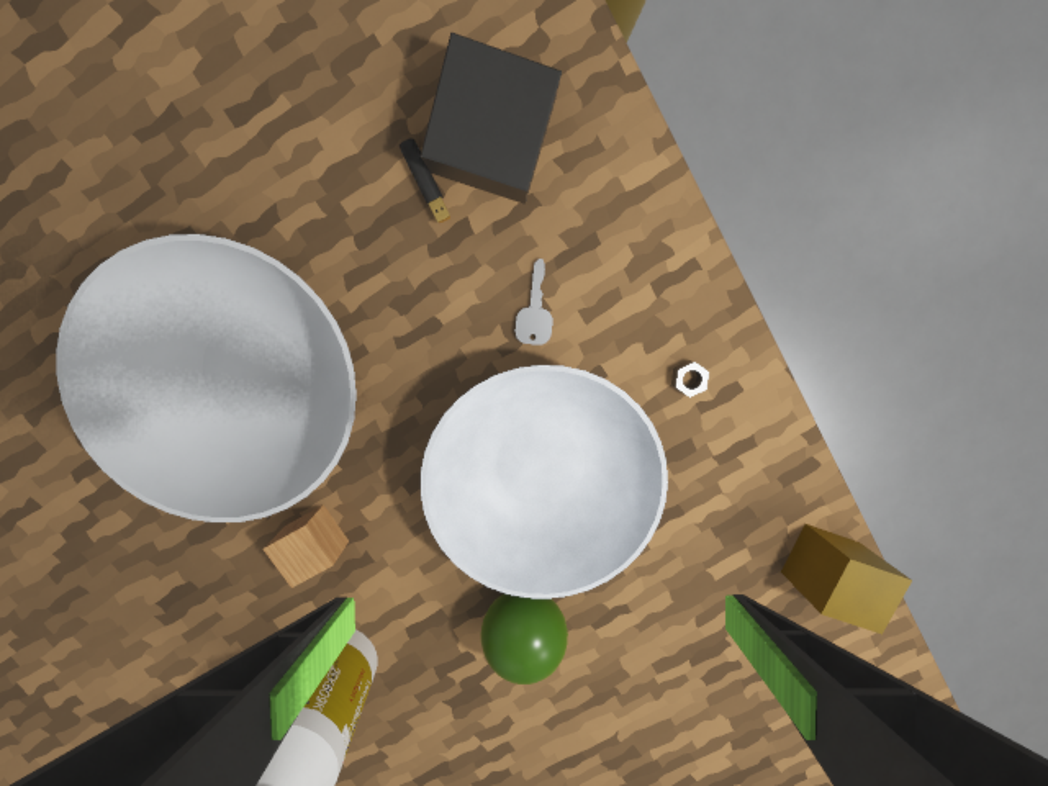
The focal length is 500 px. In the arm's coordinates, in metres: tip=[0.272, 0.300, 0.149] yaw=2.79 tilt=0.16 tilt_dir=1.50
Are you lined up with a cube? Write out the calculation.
Cube: at (307, 546)
Where the gripper would land: (521, 414)
Gap right in the image: about -0.134 m
Gap up in the image: about -0.073 m
Image right, in the arm's axes = (cos(yaw), sin(yaw)) = (cos(2.79), sin(2.79)) = (-0.939, 0.344)
Image up, in the arm's axes = (-sin(yaw), cos(yaw)) = (-0.344, -0.939)
Move = gap right * image right + gap up * image up = -0.134 * (-0.939, 0.344) + (-0.073) * (-0.344, -0.939) = (0.151, 0.022) m
Target = tip + move = (0.272, 0.300) + (0.151, 0.022) = (0.423, 0.322) m
Length of the move = sqrt(0.151^2 + 0.022^2) = 0.153 m
Lined up (within 0.02 m)? 0.153 >= 0.02, so no
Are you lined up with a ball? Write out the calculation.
Ball: at (524, 637)
Where the gripper would land: (521, 414)
Gap right in the image: about -0.002 m
Gap up in the image: about -0.126 m
Image right, in the arm's axes = (cos(yaw), sin(yaw)) = (cos(2.79), sin(2.79)) = (-0.939, 0.344)
Image up, in the arm's axes = (-sin(yaw), cos(yaw)) = (-0.344, -0.939)
Move = gap right * image right + gap up * image up = -0.002 * (-0.939, 0.344) + (-0.126) * (-0.344, -0.939) = (0.045, 0.118) m
Target = tip + move = (0.272, 0.300) + (0.045, 0.118) = (0.317, 0.418) m
Length of the move = sqrt(0.045^2 + 0.118^2) = 0.126 m
Lined up (within 0.02 m)? 0.126 >= 0.02, so no
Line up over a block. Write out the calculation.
Block: at (488, 118)
Where the gripper would land: (521, 414)
Gap right in the image: about -0.014 m
Gap up in the image: about 0.164 m
Image right, in the arm's axes = (cos(yaw), sin(yaw)) = (cos(2.79), sin(2.79)) = (-0.939, 0.344)
Image up, in the arm's axes = (-sin(yaw), cos(yaw)) = (-0.344, -0.939)
Move = gap right * image right + gap up * image up = -0.014 * (-0.939, 0.344) + 0.164 * (-0.344, -0.939) = (-0.043, -0.159) m
Target = tip + move = (0.272, 0.300) + (-0.043, -0.159) = (0.229, 0.141) m
Length of the move = sqrt((-0.043)^2 + (-0.159)^2) = 0.165 m
Already lined up (within 0.02 m)? 0.165 >= 0.02, so no
